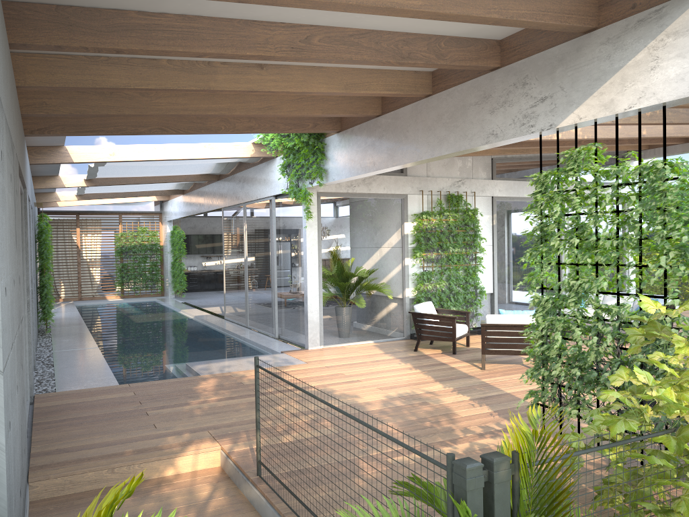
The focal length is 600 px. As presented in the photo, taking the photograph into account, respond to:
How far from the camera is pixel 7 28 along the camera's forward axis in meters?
3.85

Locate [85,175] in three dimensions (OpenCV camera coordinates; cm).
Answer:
(-585, -188, 1350)

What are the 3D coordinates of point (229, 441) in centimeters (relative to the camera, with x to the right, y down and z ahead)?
(-103, 165, 537)

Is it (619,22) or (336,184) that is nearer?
(619,22)

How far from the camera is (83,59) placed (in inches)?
200

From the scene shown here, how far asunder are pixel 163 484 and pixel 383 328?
629 centimetres

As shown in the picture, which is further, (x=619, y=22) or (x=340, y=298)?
(x=340, y=298)

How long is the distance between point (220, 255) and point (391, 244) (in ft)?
49.8

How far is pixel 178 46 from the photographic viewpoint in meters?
4.34

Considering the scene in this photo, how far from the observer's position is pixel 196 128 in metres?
7.81

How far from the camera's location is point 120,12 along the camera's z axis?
13.7ft

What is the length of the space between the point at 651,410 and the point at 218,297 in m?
19.1

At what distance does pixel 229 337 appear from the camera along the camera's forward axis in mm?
12112

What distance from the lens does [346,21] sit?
4.82 m

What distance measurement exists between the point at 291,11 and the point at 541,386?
151 inches

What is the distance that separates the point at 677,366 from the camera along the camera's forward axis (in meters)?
3.33

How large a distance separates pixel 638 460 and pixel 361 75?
4418 mm

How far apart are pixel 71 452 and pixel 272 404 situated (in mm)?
2126

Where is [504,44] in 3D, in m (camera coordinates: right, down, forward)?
(1.52, -2.02, 5.63)

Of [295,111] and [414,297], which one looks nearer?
[295,111]

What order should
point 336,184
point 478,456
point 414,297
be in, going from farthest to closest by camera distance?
1. point 414,297
2. point 336,184
3. point 478,456

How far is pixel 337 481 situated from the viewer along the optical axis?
14.5 feet

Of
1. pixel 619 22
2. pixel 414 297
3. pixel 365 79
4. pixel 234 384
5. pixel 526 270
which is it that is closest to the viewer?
pixel 619 22
